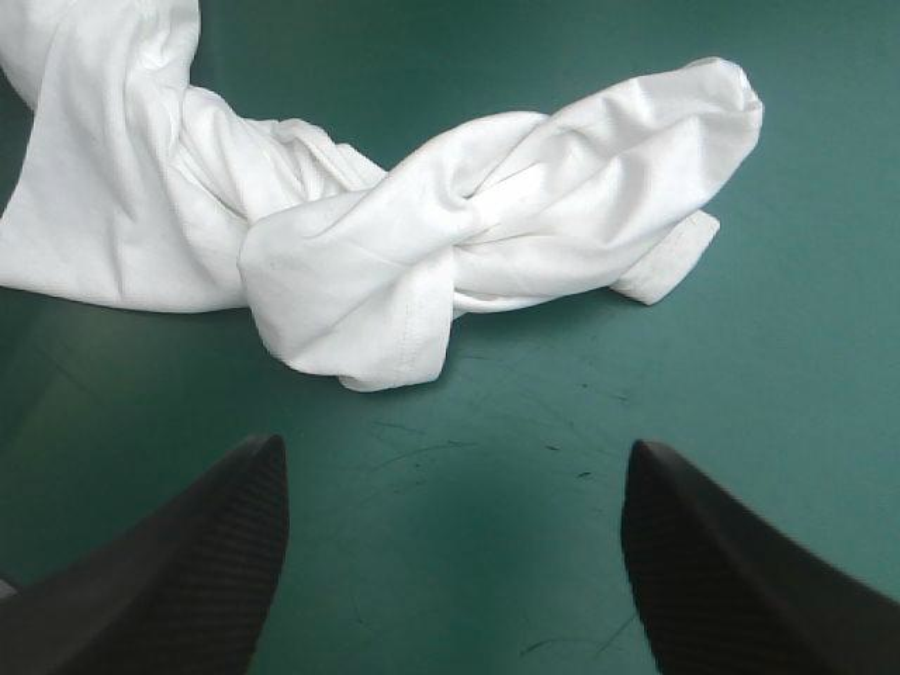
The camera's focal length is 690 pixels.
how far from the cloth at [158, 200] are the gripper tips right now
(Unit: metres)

About 0.299m

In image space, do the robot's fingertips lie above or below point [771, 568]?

Above

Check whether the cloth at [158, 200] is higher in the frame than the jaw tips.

Yes

